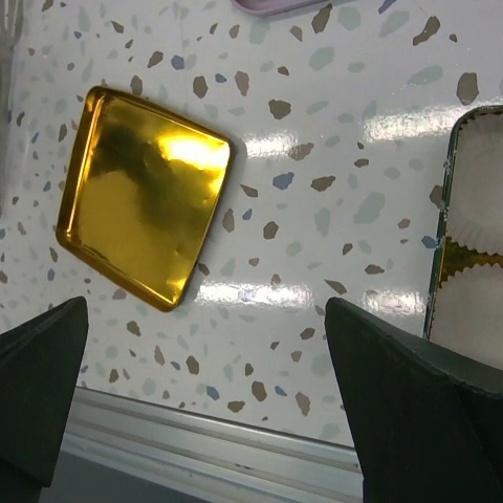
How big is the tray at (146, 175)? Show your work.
Physical span ≈ 17.7 cm
Edges: (107, 277), (166, 110)
Span in the image = √((166 − 107)² + (277 − 110)²) = 177 px
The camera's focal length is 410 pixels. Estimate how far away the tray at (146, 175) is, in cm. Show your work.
Distance from the camera = focal length × physical span / span in the image = 410 × 17.7 / 177 = 41.0 cm
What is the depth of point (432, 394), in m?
0.079
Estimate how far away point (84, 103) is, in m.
0.427
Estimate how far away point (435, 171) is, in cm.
28.0
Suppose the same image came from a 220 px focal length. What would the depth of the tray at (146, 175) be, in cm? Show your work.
Distance from the camera = focal length × physical span / span in the image = 220 × 17.7 / 177 = 22.0 cm
